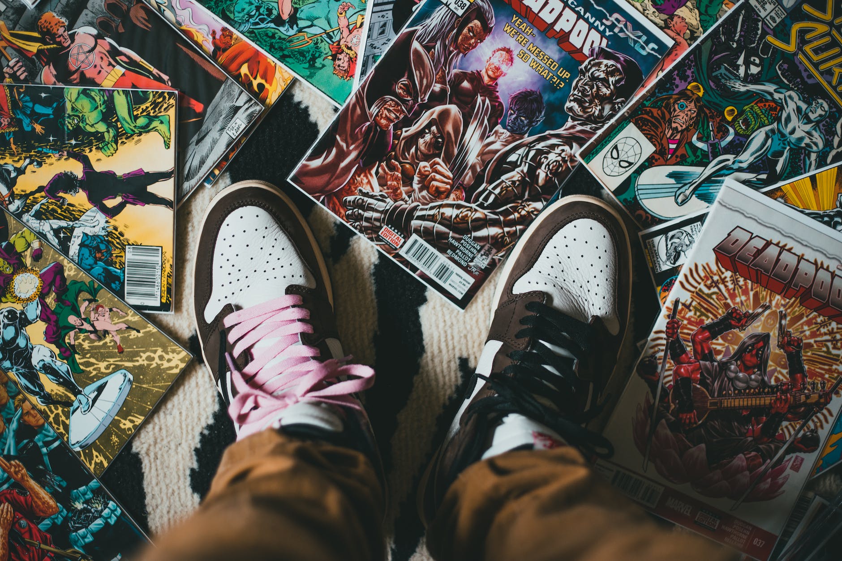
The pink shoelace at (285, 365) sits 39.4 cm from the camera.
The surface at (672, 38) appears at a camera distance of 40.1 cm.
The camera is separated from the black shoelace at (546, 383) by 40.3 cm.
